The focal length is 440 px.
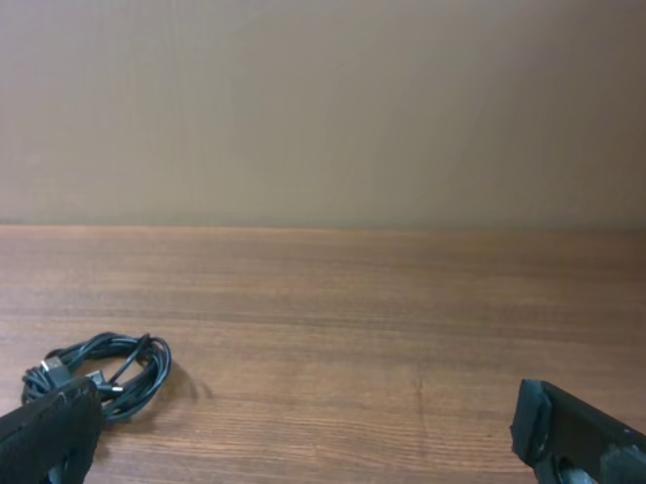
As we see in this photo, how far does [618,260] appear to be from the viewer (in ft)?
1.760

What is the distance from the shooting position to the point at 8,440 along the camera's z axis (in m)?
0.066

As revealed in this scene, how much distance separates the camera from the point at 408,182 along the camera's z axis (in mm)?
612

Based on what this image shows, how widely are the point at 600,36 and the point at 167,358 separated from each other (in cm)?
59.4

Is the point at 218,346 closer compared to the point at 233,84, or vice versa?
the point at 218,346

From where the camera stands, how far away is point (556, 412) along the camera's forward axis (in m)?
0.084

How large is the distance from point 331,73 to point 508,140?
0.249m

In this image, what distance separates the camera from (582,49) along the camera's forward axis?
528 mm

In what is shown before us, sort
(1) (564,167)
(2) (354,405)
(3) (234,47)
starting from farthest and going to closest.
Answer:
(1) (564,167), (3) (234,47), (2) (354,405)

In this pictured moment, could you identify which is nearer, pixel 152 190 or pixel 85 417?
pixel 85 417

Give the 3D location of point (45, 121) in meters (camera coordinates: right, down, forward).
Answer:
(-0.390, -0.169, 0.600)

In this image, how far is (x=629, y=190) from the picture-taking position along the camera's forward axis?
1.966ft

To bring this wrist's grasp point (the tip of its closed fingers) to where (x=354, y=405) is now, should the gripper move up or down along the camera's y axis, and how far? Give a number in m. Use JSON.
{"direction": "down", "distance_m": 0.090}

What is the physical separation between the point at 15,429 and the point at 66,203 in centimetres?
68.3

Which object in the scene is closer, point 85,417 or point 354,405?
point 85,417

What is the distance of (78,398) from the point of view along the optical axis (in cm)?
8.5

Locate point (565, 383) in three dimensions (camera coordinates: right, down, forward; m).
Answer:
(0.195, 0.114, 0.352)

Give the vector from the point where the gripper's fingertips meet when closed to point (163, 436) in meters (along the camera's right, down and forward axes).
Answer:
(-0.112, 0.104, 0.214)

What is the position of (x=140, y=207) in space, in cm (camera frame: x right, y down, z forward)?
(-27.5, -5.2, 65.0)

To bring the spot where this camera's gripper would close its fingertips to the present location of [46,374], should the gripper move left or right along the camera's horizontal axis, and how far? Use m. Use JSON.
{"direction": "left", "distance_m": 0.210}

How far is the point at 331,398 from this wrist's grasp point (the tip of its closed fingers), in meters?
0.260

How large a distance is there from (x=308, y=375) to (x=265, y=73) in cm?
38.8

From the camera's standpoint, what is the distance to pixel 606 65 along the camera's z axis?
53.4 centimetres

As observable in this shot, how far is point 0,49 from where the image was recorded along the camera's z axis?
561mm

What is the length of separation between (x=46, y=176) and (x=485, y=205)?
64.2cm

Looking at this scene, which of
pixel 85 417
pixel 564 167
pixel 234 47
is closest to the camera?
pixel 85 417

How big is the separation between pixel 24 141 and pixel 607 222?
84.0 cm
